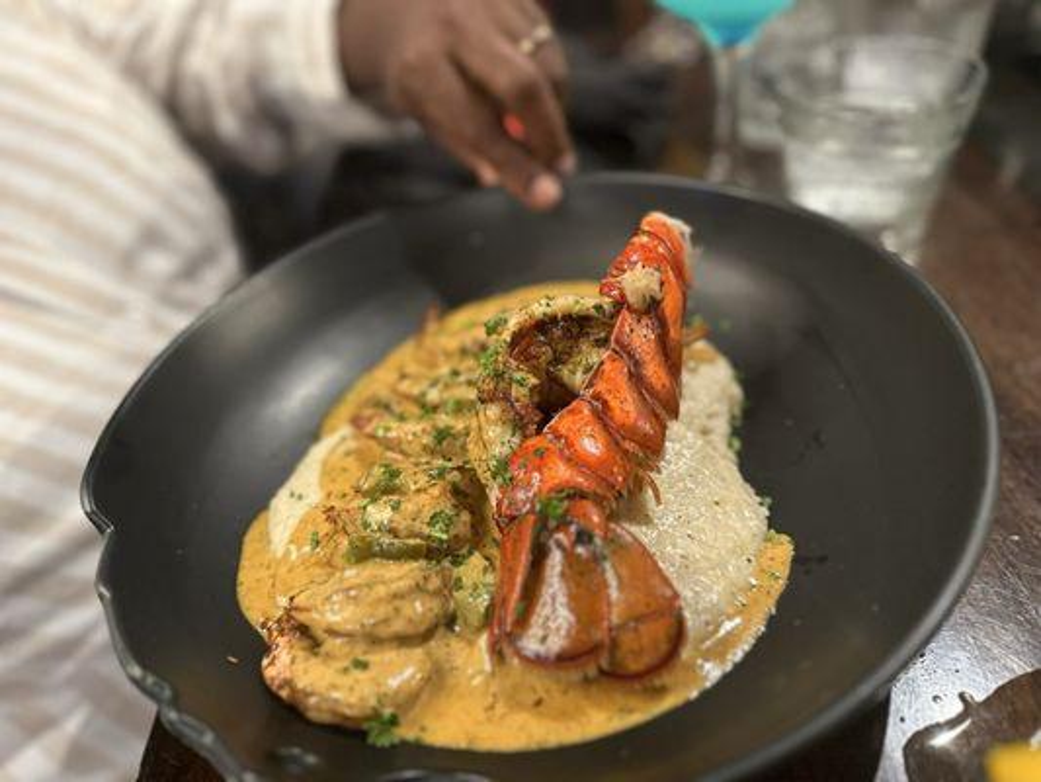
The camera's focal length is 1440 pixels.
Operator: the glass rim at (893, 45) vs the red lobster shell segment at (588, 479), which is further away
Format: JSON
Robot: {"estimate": "glass rim"}
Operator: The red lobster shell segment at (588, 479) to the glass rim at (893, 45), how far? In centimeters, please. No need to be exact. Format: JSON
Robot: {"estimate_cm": 28}
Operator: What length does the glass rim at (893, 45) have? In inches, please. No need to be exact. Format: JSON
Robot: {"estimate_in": 3}
